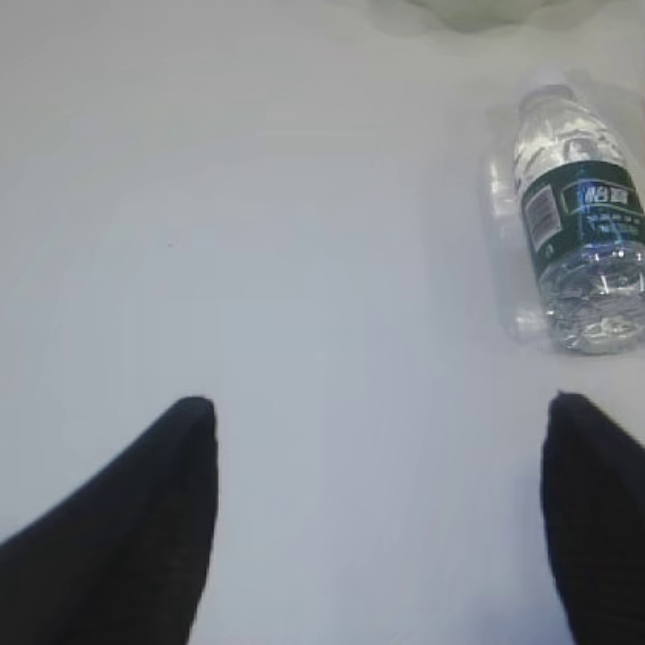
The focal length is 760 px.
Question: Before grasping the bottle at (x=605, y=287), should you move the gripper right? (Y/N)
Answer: Y

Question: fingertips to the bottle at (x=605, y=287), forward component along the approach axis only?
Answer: Around 0.216 meters

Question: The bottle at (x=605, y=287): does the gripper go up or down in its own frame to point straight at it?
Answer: Down

